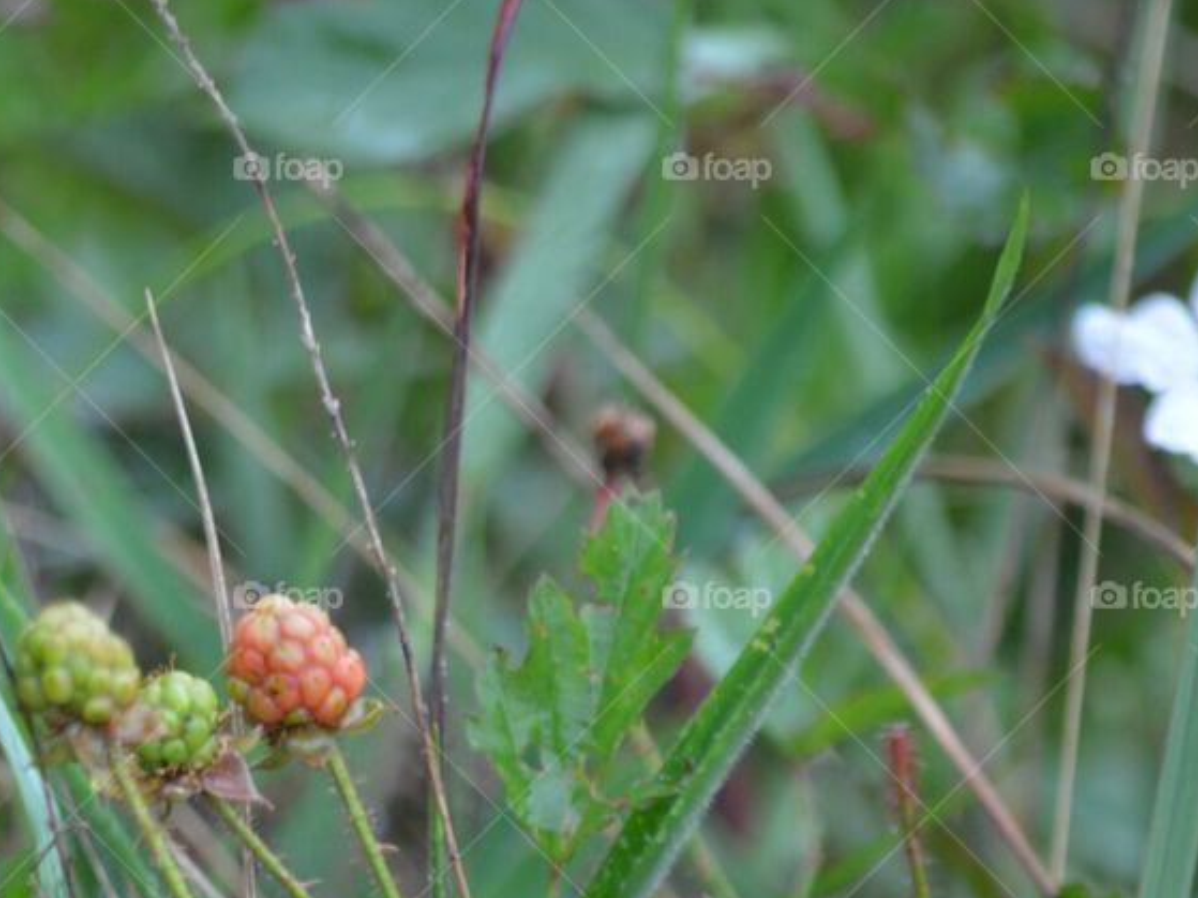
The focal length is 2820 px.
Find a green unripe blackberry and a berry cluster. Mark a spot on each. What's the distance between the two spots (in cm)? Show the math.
Green unripe blackberry: pixel (73, 667), depth ≈ 25.1 cm
Berry cluster: pixel (181, 701), depth ≈ 25.8 cm
Offset in the image plane ≈ 1.0 cm
Depth offset = 25.8 − 25.1 = 0.7 cm
Distance = √(offset in the image plane² + depth offset²) = √(1.0² + 0.7²) = 1.2 cm
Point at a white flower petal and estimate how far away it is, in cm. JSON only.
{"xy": [1143, 343], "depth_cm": 36.5}
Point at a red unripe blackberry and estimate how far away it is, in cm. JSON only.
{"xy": [292, 665], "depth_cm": 26.3}
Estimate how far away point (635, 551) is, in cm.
29.5
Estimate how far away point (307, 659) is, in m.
0.263
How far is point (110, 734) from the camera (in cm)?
25.6
